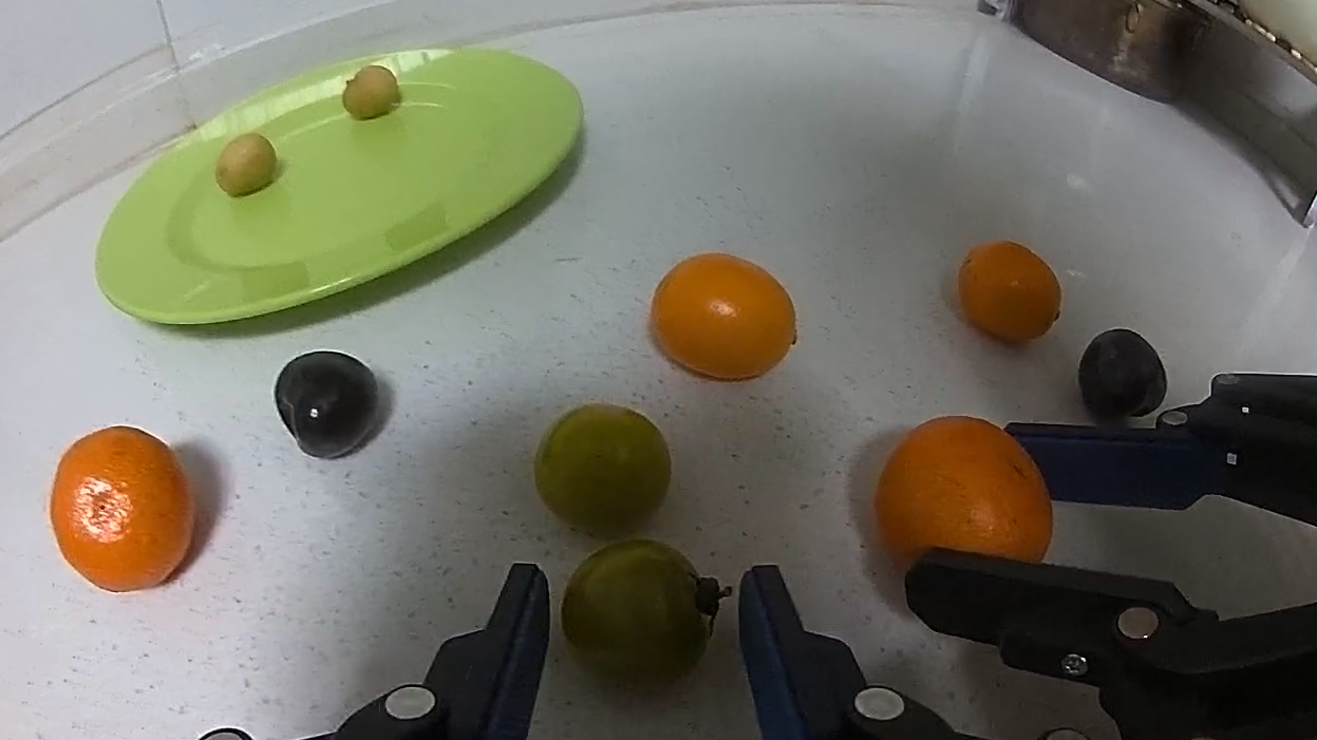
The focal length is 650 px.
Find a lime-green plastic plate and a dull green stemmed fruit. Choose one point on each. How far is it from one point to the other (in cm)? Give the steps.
Lime-green plastic plate: pixel (360, 198), depth ≈ 22.6 cm
Dull green stemmed fruit: pixel (636, 608), depth ≈ 10.9 cm
Offset in the image plane ≈ 16.1 cm
Depth offset = 22.6 - 10.9 = 11.7 cm
Distance = √(offset in the image plane² + depth offset²) = √(16.1² + 11.7²) = 19.9 cm
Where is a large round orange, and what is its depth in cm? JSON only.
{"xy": [119, 485], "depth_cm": 11.0}
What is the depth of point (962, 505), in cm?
11.2
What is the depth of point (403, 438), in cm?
15.9
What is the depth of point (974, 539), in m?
0.111
